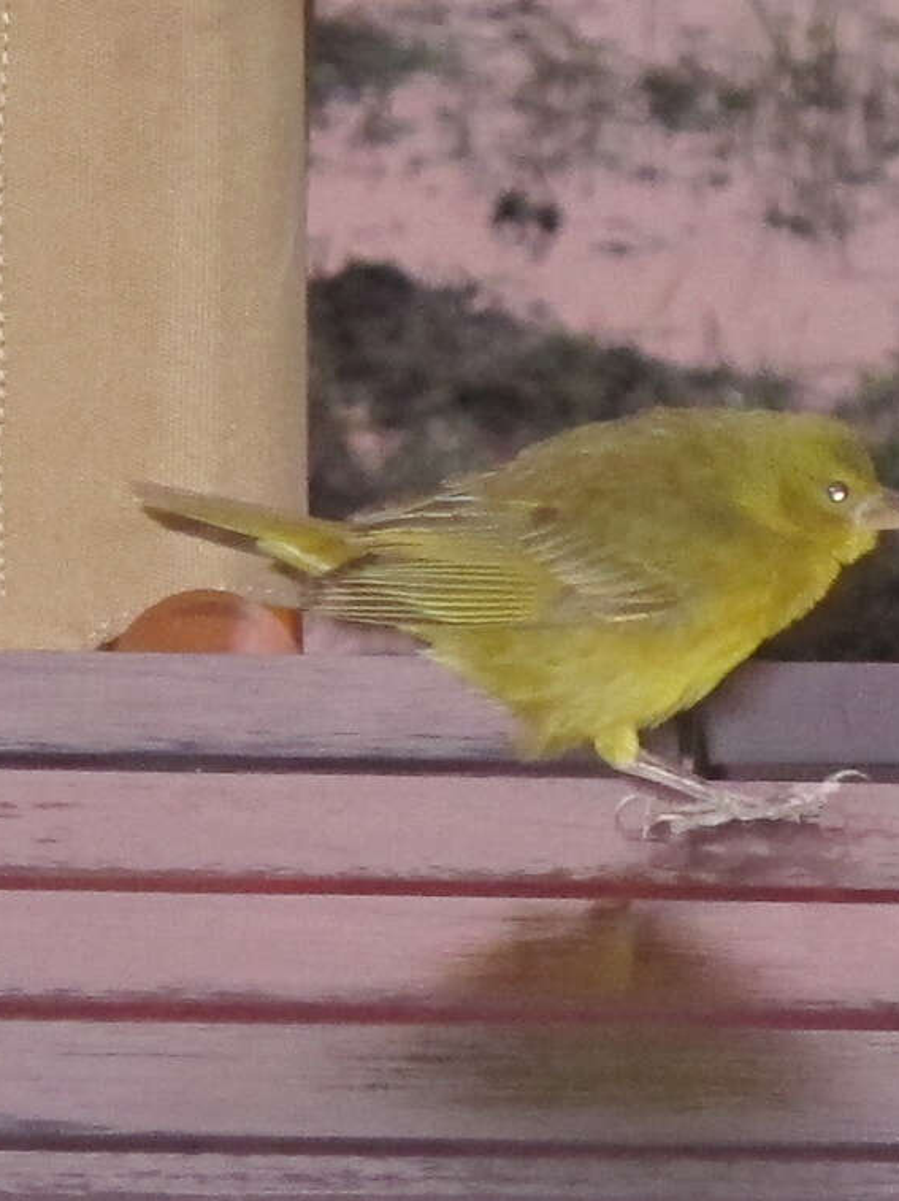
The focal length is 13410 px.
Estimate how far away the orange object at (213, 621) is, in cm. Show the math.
Opposite edges: (100, 644), (303, 643)
Physical size: about 4.2 cm
Size in the image = sqrt((303 - 100)^2 + (644 - 643)^2) = 203 px
Distance = focal length * physical size / size in the image = 13410 * 4.2 / 203 = 277.4 cm
